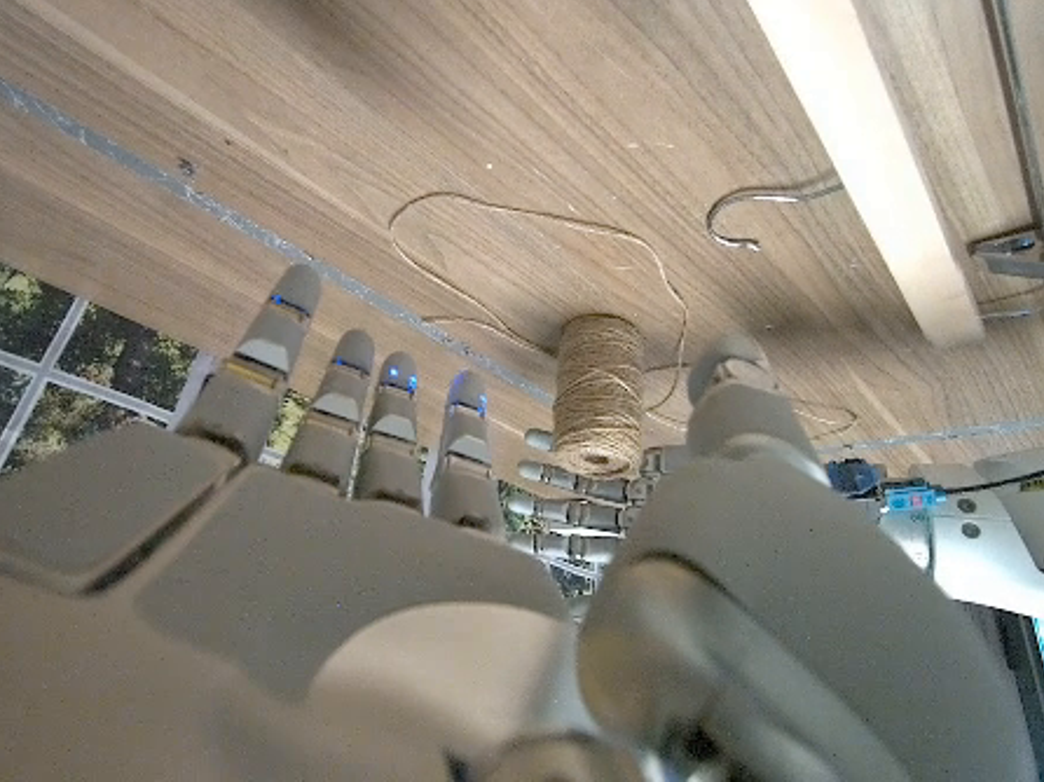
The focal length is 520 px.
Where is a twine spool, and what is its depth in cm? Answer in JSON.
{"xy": [598, 406], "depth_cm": 37.8}
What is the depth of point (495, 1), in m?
0.228
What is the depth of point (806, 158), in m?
0.269
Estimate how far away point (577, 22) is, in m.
0.230
